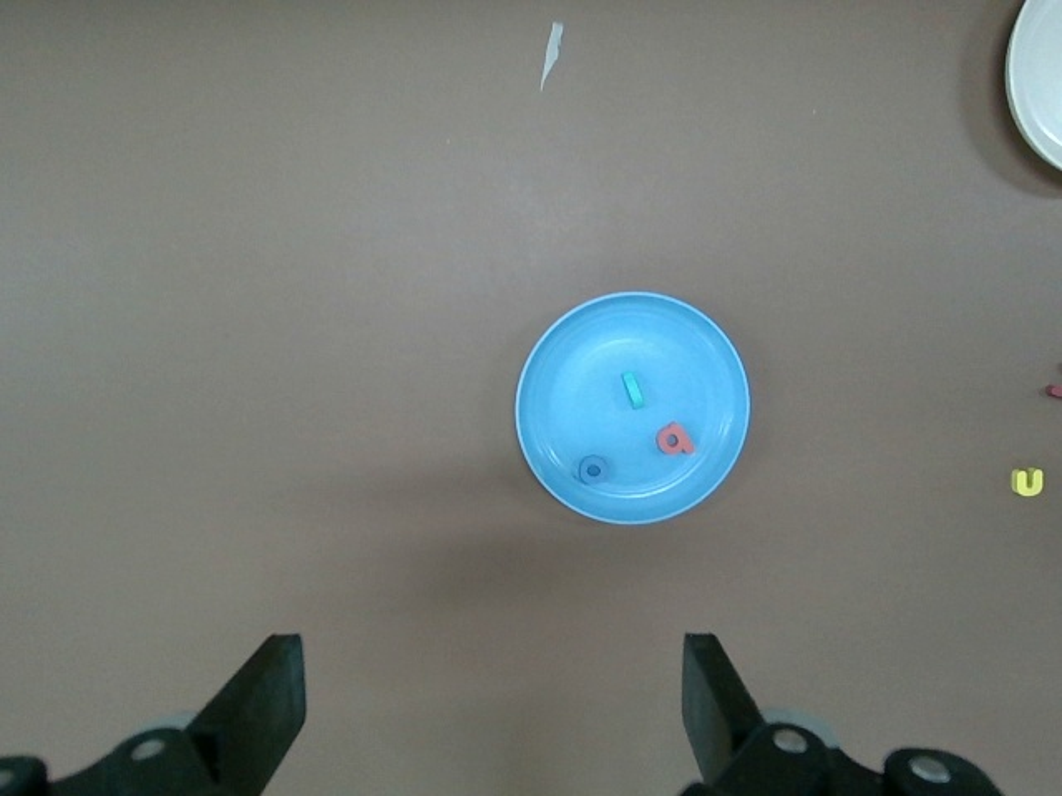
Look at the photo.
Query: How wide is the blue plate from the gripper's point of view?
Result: 20 cm
